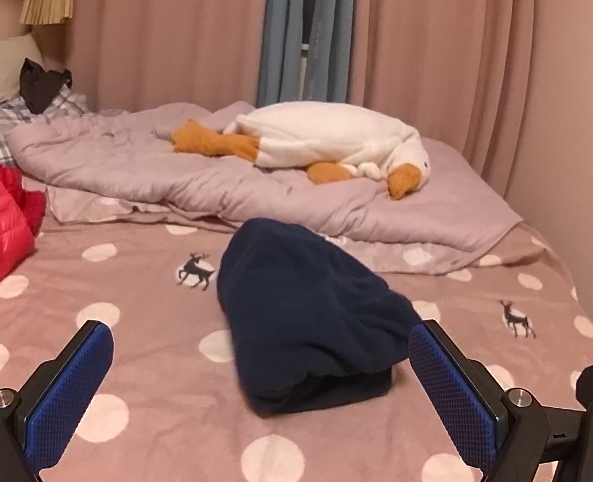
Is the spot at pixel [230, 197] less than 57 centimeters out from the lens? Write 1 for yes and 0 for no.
0
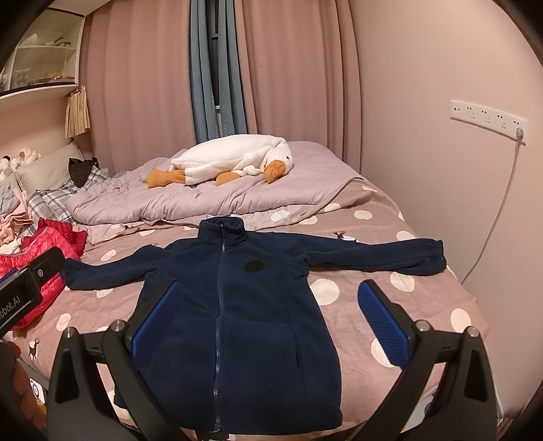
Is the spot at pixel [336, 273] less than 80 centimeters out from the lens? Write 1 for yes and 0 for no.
1
